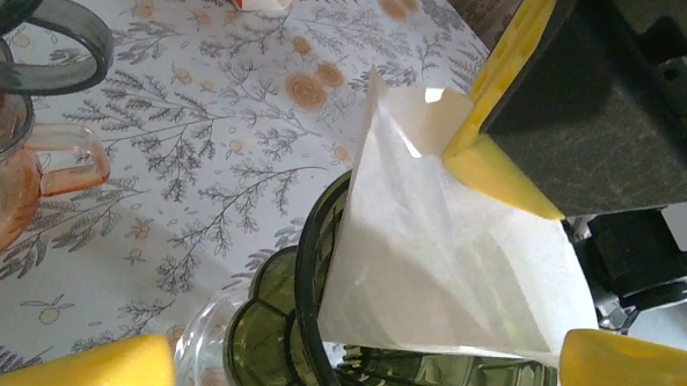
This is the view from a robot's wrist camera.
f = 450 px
If you traced a finger across the picture starting from its left side, would it hit the filter located at column 448, row 256 after the dripper located at column 279, row 373? -> yes
Which is nearer the left edge of the frame, the dripper located at column 279, row 373 or the filter located at column 448, row 256? -> the dripper
